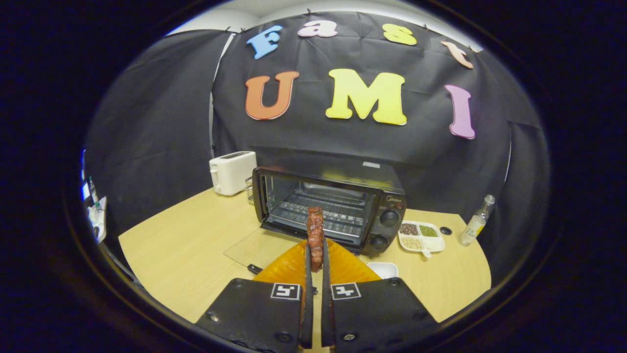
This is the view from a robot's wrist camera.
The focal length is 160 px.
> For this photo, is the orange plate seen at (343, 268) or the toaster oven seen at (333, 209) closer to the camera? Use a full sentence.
Comparing how far the orange plate seen at (343, 268) and the toaster oven seen at (333, 209) are from the camera, the nearer is the orange plate.
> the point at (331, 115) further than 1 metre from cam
Nope
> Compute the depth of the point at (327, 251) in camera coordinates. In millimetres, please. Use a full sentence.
The point at (327, 251) appears at a camera distance of 119 millimetres.
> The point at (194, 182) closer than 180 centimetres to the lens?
Yep
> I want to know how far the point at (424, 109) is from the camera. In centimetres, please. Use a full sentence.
The point at (424, 109) appears at a camera distance of 50.6 centimetres.
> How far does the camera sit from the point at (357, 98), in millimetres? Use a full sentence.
From where the picture was taken, the point at (357, 98) is about 586 millimetres away.
